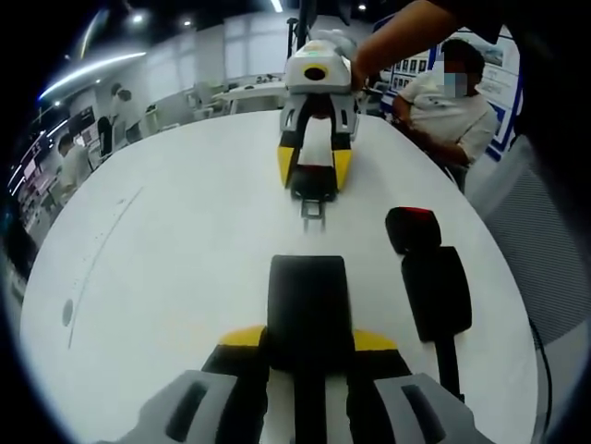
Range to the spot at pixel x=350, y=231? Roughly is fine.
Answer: Roughly 7 inches.
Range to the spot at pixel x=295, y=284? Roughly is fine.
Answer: Roughly 4 inches.
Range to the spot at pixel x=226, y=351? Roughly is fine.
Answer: Roughly 3 inches.
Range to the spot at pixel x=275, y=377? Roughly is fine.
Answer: Roughly 4 inches.
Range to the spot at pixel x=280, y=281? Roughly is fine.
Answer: Roughly 4 inches.
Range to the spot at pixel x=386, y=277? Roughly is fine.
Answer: Roughly 6 inches.
